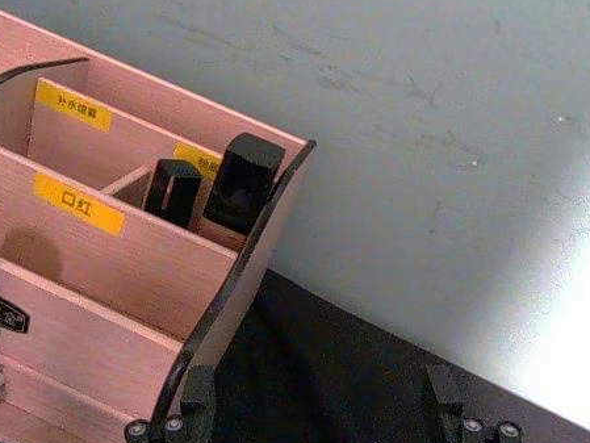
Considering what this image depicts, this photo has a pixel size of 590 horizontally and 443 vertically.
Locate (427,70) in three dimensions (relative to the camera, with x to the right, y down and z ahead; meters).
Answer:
(0.095, -0.108, 0.367)

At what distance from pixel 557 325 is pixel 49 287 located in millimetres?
372

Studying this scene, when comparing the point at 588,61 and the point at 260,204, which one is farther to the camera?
the point at 588,61

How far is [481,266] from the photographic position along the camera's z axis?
40.9 cm

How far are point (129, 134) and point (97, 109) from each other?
2.3 cm

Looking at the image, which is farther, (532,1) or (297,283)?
(297,283)

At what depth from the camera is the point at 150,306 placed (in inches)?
10.71

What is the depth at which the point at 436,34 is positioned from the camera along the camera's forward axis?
357mm

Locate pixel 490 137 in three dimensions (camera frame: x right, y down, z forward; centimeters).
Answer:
(14.1, -6.1, 37.2)

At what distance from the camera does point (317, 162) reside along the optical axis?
0.415 meters

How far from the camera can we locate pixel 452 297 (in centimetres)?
42.5

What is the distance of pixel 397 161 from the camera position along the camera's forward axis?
15.63 inches

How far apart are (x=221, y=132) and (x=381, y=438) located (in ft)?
0.728

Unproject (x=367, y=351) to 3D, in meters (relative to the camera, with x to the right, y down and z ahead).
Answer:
(0.055, 0.098, 0.391)

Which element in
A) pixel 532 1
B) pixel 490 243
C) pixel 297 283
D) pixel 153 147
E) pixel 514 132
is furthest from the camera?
pixel 297 283

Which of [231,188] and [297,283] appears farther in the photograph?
[297,283]

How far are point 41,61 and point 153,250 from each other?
0.627 ft

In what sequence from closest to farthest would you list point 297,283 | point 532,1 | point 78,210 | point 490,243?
point 78,210, point 532,1, point 490,243, point 297,283

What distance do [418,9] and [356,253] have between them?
0.193 meters

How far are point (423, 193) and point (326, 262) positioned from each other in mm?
102

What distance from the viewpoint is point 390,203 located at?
41.1 centimetres

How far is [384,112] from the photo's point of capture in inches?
15.22

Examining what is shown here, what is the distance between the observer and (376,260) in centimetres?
43.2
